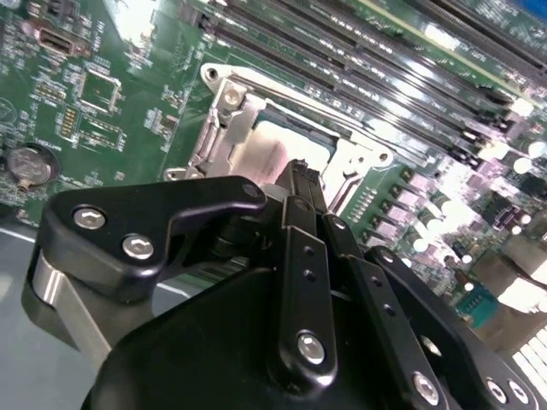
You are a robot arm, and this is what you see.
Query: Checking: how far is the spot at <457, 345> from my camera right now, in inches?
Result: It's about 3.6 inches away.
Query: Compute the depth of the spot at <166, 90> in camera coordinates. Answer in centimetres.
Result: It's roughly 15.8 centimetres from the lens.
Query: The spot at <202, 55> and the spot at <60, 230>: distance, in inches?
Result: It's about 4.3 inches.
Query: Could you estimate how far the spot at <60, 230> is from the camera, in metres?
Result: Depth: 0.068 metres.
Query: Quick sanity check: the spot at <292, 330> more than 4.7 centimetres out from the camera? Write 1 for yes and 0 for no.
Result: 1
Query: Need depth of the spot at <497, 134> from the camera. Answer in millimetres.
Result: Somewhere near 155 millimetres.
